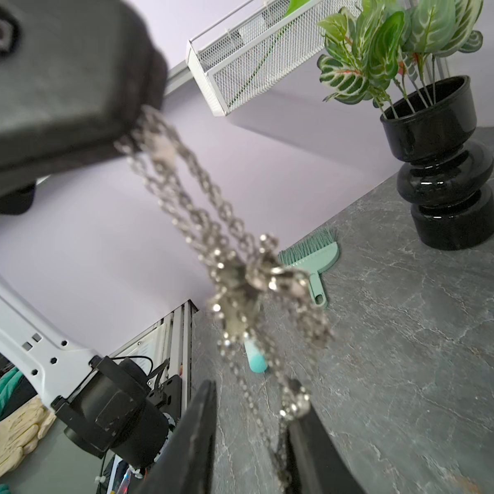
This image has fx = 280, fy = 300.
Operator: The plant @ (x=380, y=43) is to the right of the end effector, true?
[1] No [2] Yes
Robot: [2] Yes
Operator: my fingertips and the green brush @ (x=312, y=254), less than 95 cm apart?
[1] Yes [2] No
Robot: [1] Yes
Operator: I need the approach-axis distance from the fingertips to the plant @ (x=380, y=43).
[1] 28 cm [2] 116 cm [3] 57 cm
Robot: [1] 28 cm
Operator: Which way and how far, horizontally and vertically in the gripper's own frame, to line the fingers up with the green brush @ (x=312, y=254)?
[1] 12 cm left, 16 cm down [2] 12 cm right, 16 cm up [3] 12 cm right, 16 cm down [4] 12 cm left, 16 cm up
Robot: [3] 12 cm right, 16 cm down
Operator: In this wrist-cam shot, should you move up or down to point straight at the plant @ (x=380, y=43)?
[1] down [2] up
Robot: [2] up
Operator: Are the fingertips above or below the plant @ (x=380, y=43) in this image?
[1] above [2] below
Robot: [2] below
